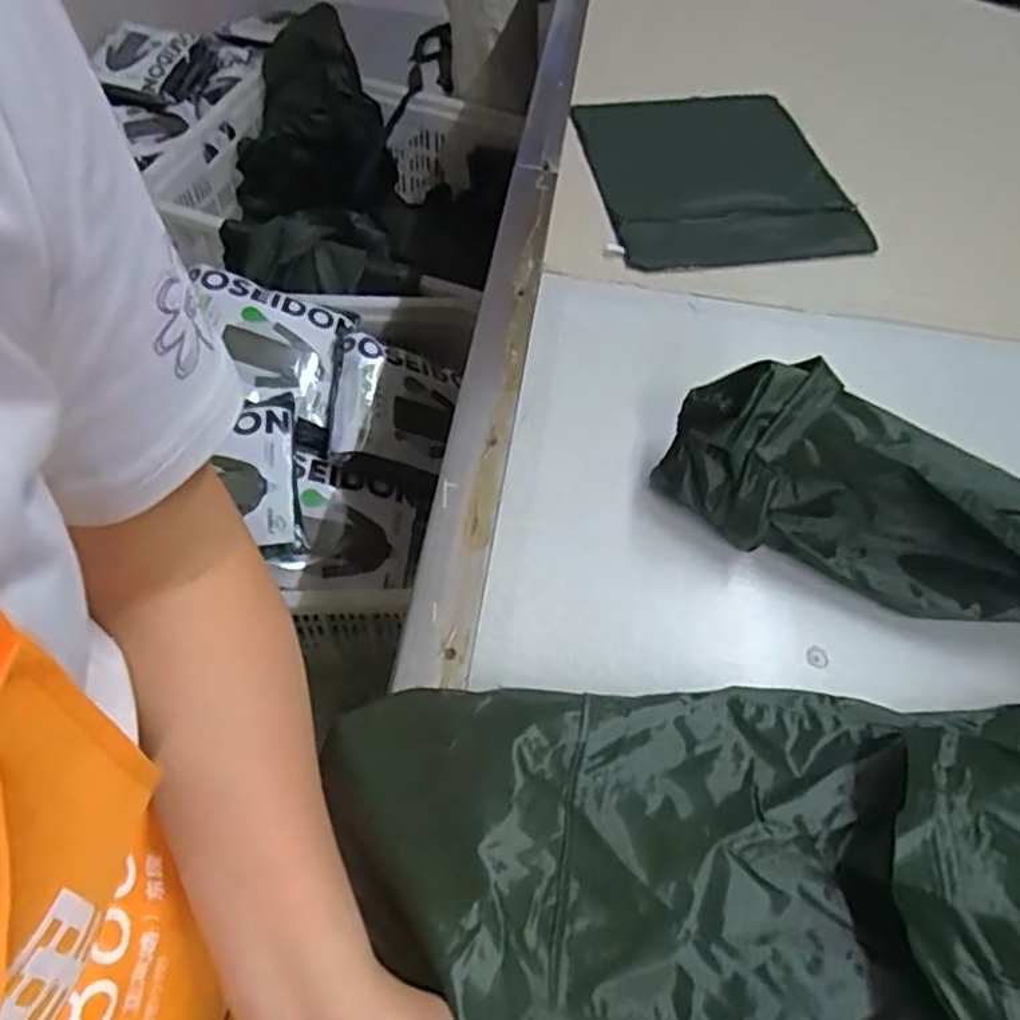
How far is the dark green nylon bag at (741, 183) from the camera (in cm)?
84.6
